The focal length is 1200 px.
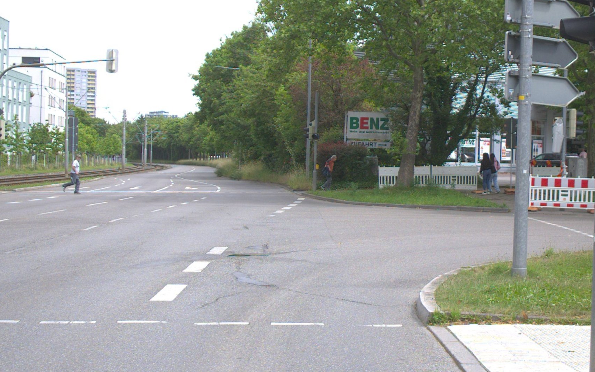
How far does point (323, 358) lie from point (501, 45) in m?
37.2

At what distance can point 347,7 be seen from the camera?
42.2 m

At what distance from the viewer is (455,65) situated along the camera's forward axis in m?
50.5

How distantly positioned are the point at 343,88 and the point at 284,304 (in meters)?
47.1

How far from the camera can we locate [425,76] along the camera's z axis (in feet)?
153

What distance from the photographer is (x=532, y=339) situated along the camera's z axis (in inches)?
406

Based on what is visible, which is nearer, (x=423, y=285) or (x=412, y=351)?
(x=412, y=351)

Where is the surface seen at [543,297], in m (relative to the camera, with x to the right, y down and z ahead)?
(2.46, 1.10, 12.00)

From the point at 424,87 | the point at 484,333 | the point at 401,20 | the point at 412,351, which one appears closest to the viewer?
the point at 412,351

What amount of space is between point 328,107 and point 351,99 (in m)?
8.32

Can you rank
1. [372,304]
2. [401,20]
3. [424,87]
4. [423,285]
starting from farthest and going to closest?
[401,20]
[424,87]
[423,285]
[372,304]

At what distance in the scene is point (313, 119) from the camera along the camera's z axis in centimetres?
5974

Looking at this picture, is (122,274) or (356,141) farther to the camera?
(356,141)

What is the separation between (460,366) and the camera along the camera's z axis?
9053 mm

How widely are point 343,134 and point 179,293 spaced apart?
139ft

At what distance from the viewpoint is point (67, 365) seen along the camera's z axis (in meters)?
8.96

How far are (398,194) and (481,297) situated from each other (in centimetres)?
3258

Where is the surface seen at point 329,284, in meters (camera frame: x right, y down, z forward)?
(0.38, 1.18, 14.51)

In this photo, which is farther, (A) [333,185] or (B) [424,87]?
(A) [333,185]

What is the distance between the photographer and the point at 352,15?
4630cm

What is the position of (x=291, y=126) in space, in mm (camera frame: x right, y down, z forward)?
(-336, -3112, 62877)

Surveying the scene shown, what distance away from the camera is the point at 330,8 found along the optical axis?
4499 cm

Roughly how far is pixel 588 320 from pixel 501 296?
1.31 m
